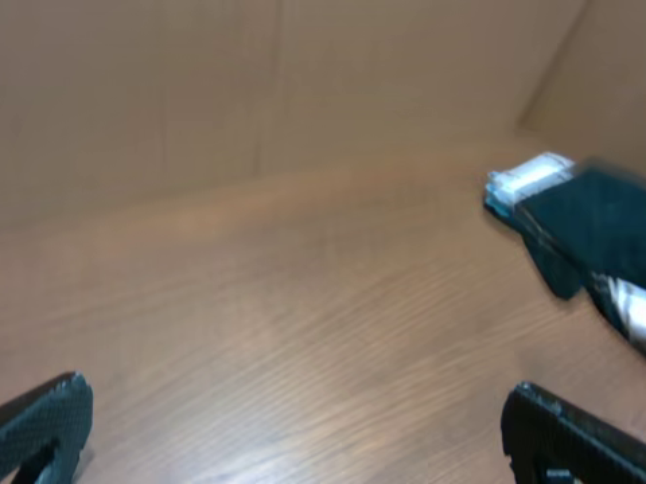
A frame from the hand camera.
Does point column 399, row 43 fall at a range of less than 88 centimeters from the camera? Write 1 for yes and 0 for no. 1
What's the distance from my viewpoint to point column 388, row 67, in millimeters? 678 millimeters or so.
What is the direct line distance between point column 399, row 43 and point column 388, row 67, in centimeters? They're about 3.8 centimeters apart.
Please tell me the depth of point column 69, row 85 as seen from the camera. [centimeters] The camera is 44.1 centimeters from point column 69, row 85.
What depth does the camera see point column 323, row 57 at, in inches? About 23.5 inches from the camera.
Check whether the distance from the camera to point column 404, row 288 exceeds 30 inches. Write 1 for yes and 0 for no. 0
